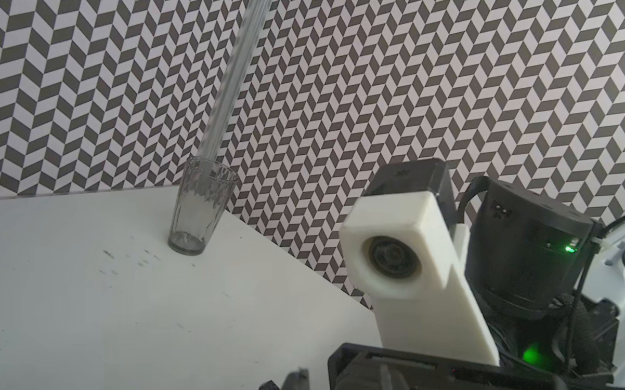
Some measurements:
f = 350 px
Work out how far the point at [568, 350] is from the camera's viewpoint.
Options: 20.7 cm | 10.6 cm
20.7 cm
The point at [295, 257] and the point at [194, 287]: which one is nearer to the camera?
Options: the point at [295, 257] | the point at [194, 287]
the point at [194, 287]
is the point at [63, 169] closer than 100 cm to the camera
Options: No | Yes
Yes
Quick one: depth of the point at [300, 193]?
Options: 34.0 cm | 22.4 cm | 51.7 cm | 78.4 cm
78.4 cm
